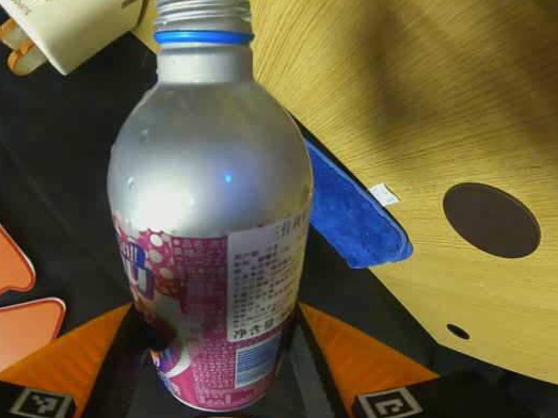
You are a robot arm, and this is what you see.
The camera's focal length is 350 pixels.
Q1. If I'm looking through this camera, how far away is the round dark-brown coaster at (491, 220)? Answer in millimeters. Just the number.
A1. 221

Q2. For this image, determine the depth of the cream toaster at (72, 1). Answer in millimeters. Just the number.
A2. 193

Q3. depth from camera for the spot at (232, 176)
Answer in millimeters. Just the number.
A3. 77

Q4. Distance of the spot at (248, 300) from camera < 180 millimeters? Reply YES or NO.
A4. YES

